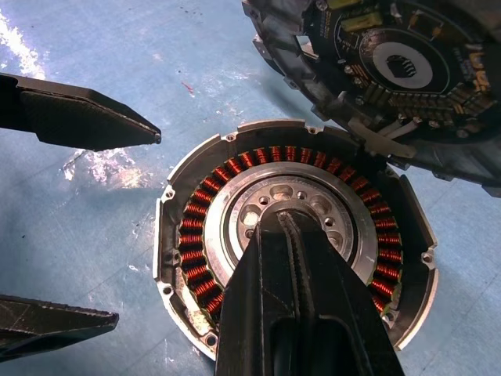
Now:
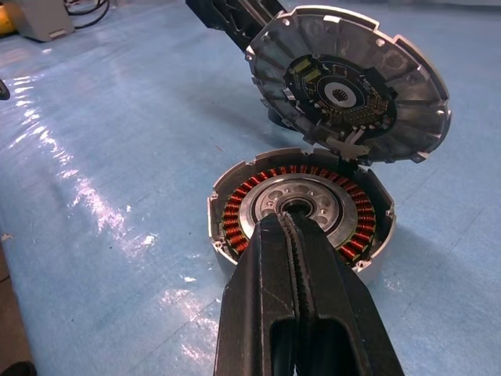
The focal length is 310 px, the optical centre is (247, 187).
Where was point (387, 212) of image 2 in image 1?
[424, 256]
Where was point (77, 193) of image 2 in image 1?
out of view
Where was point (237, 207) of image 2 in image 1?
[203, 212]
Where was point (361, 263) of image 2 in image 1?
hidden
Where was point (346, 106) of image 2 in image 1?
[404, 85]
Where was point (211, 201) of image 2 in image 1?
[164, 204]
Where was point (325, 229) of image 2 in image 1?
hidden
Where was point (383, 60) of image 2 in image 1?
out of view
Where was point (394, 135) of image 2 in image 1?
[475, 149]
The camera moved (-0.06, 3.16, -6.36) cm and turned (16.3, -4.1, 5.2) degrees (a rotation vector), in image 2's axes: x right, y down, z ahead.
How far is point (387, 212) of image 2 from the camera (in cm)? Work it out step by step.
Same point in image 1: (424, 256)
Lens distortion: small
Corrected for the turn = (424, 256) rotated by (-16.3, 4.1, -5.2) degrees = (487, 343)
Disparity in y = 343 − 212 = 131 px
Pixels from centre = 343 − 187 = 156 px
Depth = (focal length × move down − pixels from centre × move ahead) / disparity = (310 × 3.16 − 156 × (-6.36)) / 131 = (979.6 − (-992.16)) / 131 = 1971.76 / 131 = 15.1 cm
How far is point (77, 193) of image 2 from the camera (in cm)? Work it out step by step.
Same point in image 1: out of view, so can't triangulate
Estimated depth ≈ 24.2 cm
